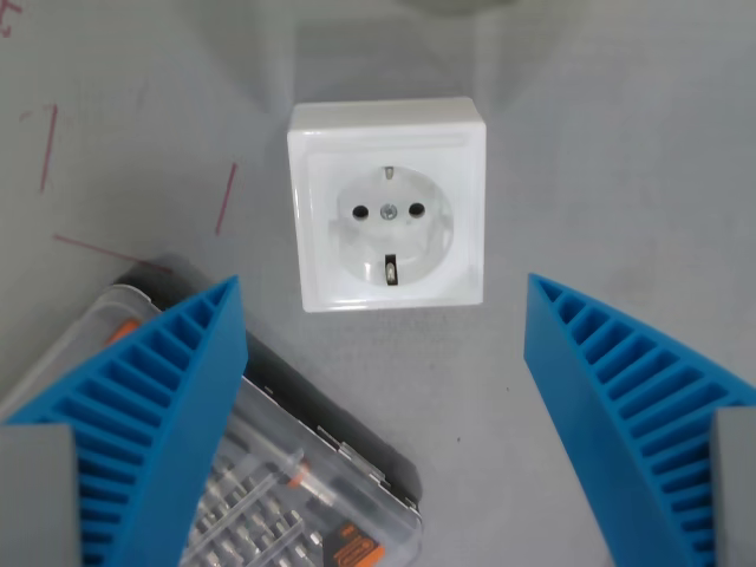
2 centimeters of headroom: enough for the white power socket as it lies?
No.
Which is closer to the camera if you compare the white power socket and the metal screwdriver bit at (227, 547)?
The white power socket.
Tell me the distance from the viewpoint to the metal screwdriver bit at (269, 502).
30.4 centimeters.
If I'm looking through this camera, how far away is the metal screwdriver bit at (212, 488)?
30.1 centimeters.
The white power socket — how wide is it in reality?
5.9 centimeters.
